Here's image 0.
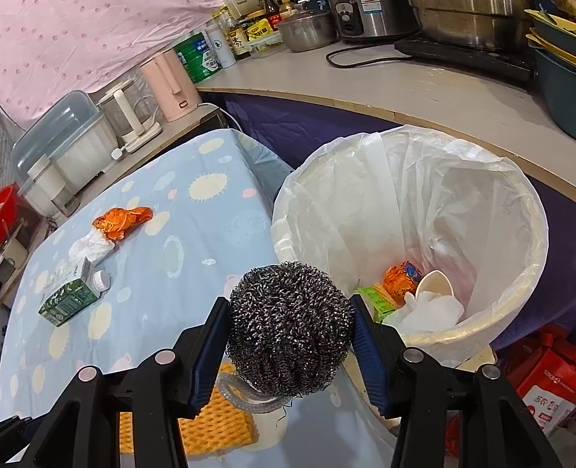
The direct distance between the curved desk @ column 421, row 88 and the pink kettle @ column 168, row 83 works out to 74.6 cm.
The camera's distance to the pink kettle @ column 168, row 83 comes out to 72.6 cm.
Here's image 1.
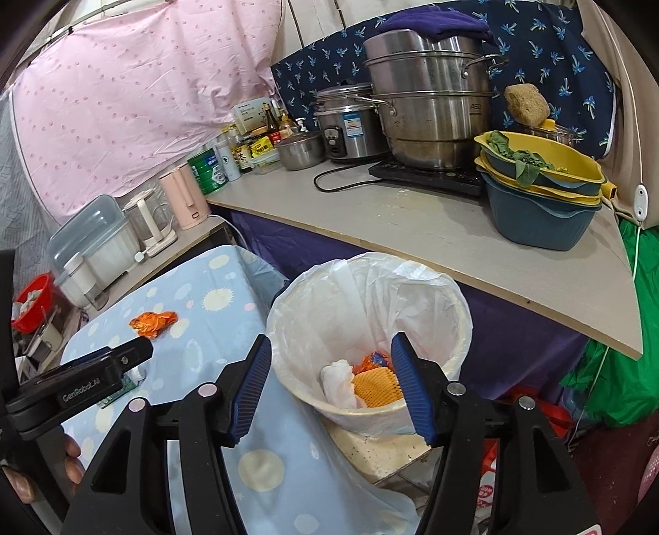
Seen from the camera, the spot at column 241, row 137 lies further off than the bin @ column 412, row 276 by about 67.2 cm.
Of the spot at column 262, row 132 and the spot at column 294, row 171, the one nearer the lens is the spot at column 294, row 171.
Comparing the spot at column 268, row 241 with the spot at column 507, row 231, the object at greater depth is the spot at column 268, row 241.
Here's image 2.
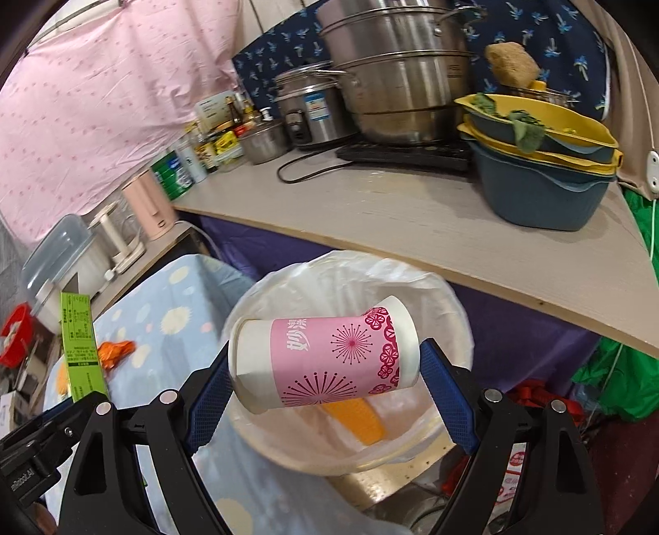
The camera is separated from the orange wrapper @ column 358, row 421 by 35.4 cm.
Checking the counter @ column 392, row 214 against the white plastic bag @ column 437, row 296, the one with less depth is the white plastic bag.
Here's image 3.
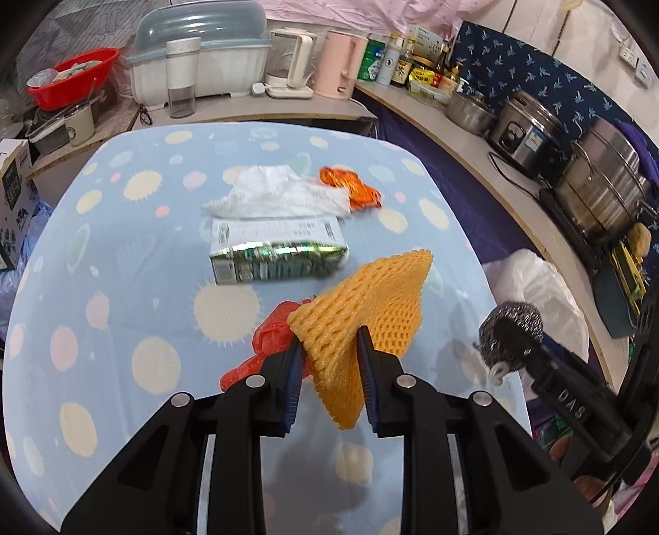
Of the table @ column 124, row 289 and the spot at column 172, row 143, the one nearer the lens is the table @ column 124, row 289.
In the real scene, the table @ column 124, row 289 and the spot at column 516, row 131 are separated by 98.6 cm, point to point.
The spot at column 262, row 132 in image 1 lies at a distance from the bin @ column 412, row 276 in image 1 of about 108.6 cm.
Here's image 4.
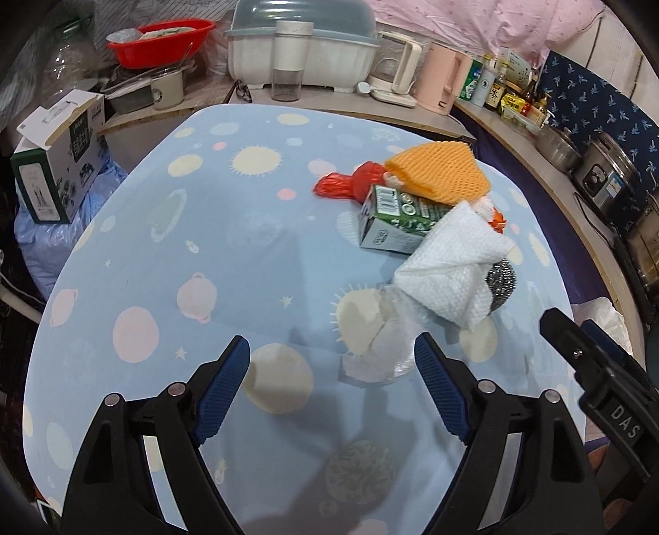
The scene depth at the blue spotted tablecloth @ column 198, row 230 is 21.4 cm.
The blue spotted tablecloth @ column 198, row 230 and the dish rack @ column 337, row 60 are 57.4 cm apart.
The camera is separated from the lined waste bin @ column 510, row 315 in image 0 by 13.8 cm.
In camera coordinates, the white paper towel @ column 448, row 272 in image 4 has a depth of 18.5 cm.
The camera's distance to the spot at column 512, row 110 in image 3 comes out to 54.5 cm.
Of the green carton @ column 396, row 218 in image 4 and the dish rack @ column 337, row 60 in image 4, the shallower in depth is the green carton.
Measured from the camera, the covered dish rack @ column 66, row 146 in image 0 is 60.5 cm away.
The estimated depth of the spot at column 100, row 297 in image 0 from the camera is 30.7 cm.
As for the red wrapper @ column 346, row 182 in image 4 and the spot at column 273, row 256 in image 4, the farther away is the red wrapper @ column 346, row 182 in image 4.
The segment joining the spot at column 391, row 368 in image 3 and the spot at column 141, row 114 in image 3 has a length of 76.5 cm.
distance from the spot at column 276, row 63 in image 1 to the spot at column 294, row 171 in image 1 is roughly 71.2 cm
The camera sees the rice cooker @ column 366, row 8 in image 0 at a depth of 48.8 cm.
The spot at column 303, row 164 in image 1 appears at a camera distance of 83.8 cm.
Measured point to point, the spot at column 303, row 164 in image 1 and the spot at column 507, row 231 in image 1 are 71.3 cm apart.
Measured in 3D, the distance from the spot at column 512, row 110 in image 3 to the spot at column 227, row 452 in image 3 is 97.3 cm.
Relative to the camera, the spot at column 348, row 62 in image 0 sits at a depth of 50.2 cm.
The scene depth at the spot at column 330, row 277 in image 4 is 21.1 cm.
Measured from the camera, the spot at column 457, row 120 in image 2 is 36.5 cm away.
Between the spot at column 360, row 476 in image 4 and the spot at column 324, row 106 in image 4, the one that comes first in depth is the spot at column 360, row 476 in image 4.
